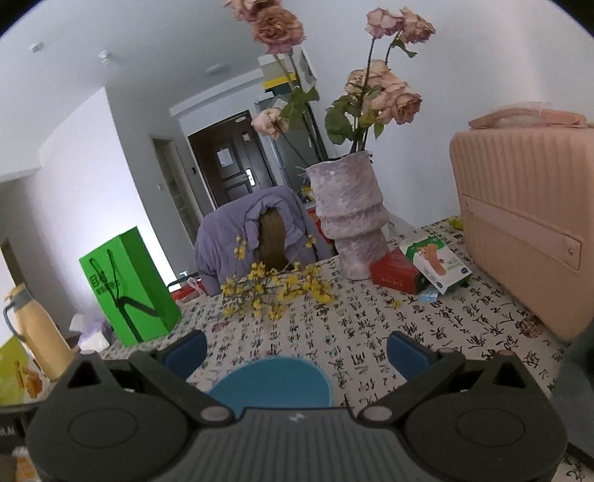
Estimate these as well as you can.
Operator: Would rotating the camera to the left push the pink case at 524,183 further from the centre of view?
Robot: yes
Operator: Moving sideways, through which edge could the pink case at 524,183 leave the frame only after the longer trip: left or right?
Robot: left
